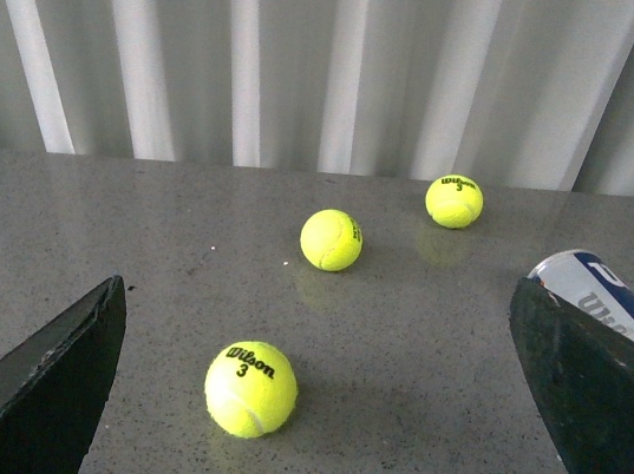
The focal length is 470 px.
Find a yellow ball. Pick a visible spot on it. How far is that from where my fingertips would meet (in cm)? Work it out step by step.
Where the fingertips would meet: at (312, 297), depth ≈ 10.2 cm
Yellow ball: at (252, 386), depth ≈ 32.1 cm
Ahead = object depth − fingertip depth = 32.1 − 10.2 = 21.9 cm
Right of the fingertips ≈ -2.2 cm
Down from the fingertips ≈ 10.7 cm
Distance = √(ahead² + right² + down²) = √(21.9² + (-2.2)² + 10.7²) = 24.5 cm
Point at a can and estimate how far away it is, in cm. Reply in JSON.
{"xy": [574, 274], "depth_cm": 35.9}
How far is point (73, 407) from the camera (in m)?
0.08
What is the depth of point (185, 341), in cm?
42.7
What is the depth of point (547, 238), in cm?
60.3
